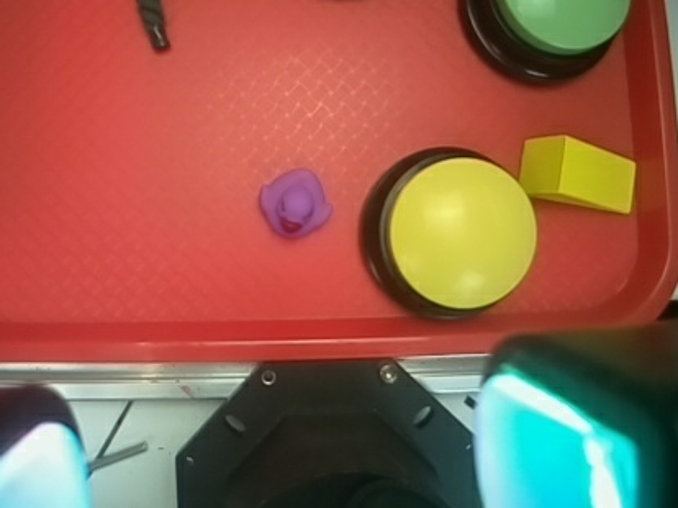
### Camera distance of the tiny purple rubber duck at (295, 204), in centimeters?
25.5 centimeters

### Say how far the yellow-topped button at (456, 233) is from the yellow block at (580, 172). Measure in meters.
0.079 meters

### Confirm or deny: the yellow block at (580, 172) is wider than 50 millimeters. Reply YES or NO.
NO

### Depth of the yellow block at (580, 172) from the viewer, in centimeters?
26.6 centimeters

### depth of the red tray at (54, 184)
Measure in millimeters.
280 millimeters

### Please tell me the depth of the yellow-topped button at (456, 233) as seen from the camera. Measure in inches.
9.7 inches

